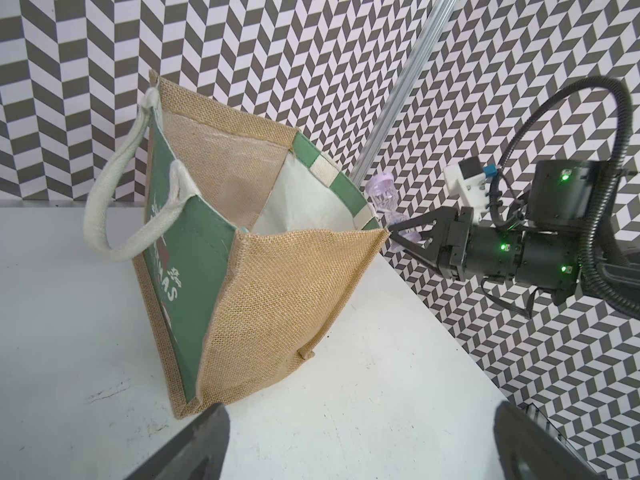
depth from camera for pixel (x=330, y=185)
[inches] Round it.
The camera is 15 inches from pixel (x=330, y=185).

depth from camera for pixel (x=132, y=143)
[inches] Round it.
The camera is 10 inches from pixel (x=132, y=143).

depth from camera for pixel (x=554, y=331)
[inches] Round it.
The camera is 20 inches from pixel (x=554, y=331).

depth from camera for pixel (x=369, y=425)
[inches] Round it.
The camera is 15 inches from pixel (x=369, y=425).

